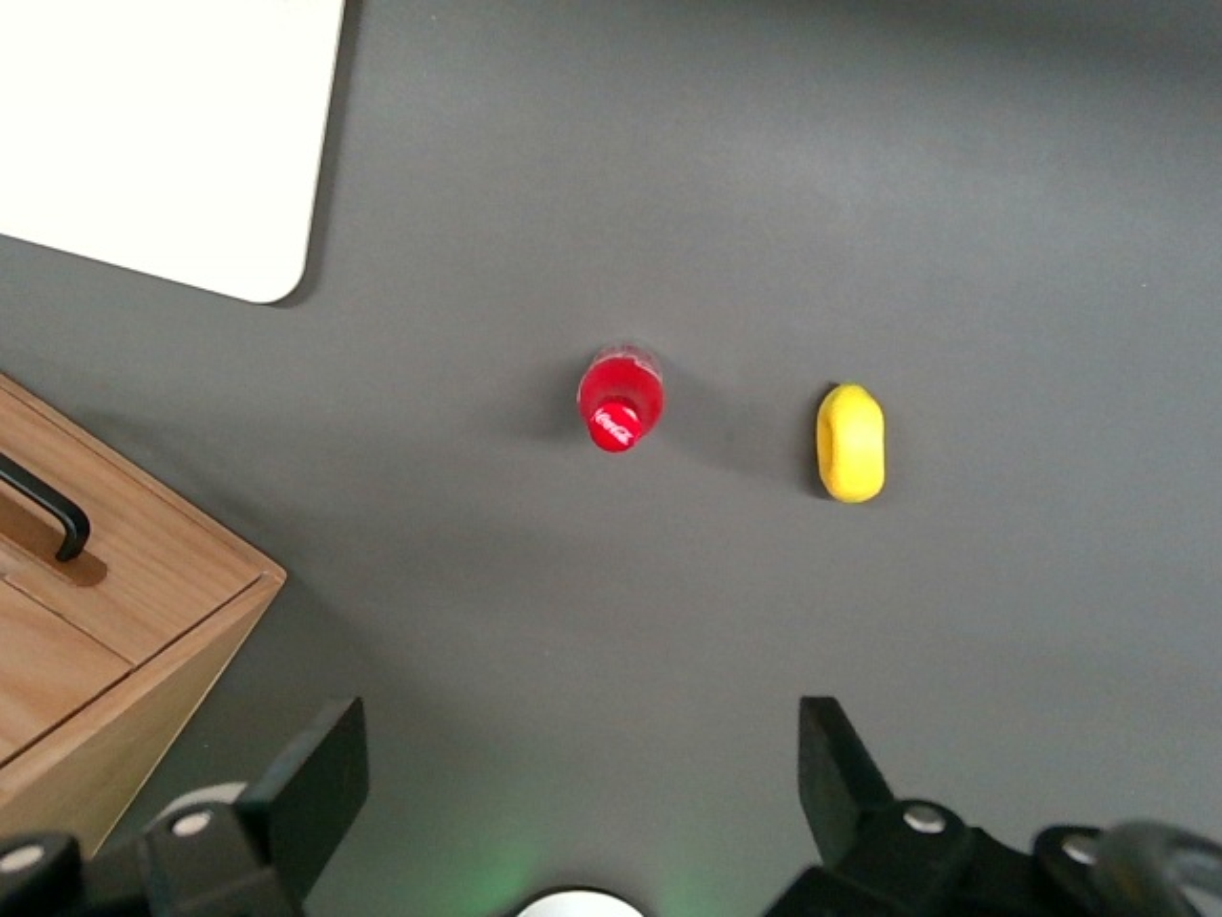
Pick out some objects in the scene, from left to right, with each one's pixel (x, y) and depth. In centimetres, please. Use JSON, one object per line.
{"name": "wooden drawer cabinet", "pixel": [105, 652], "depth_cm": 41.7}
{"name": "white board", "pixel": [176, 140], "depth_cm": 50.8}
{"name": "red bottle", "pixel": [621, 394], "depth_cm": 37.8}
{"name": "yellow object", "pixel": [850, 421], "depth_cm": 50.5}

